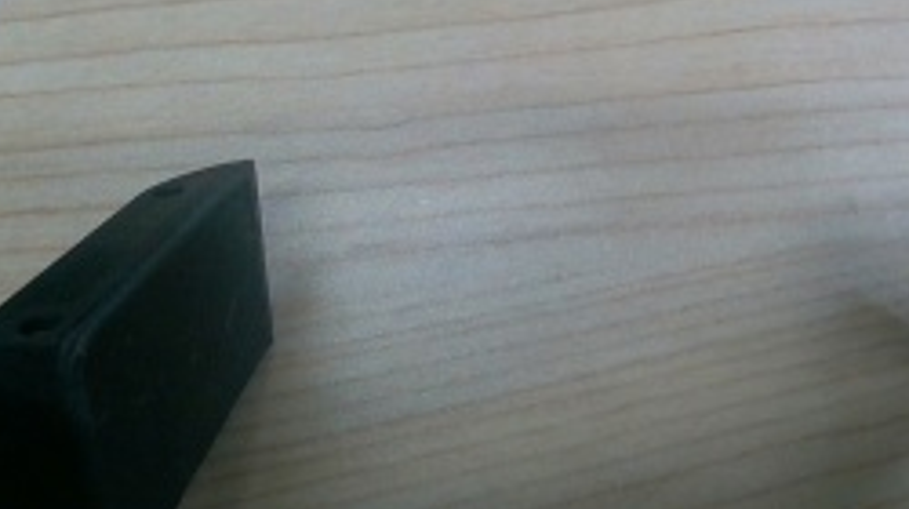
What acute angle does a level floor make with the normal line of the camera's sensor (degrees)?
~70°

